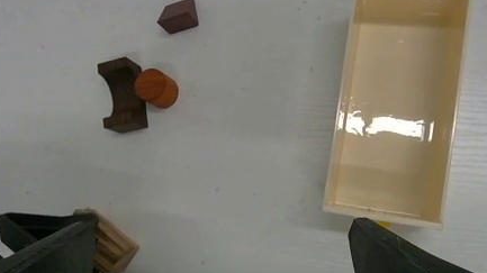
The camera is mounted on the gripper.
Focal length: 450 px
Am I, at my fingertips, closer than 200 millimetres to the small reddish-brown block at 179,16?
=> No.
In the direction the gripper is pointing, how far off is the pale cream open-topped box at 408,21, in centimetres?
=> About 23.3 centimetres.
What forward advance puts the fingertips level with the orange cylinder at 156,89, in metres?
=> About 0.214 metres.
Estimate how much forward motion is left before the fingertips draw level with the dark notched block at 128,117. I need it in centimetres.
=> About 19.9 centimetres.
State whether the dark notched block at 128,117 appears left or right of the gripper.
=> Left.
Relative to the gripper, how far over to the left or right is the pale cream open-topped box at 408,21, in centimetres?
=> 14.2 centimetres to the right.
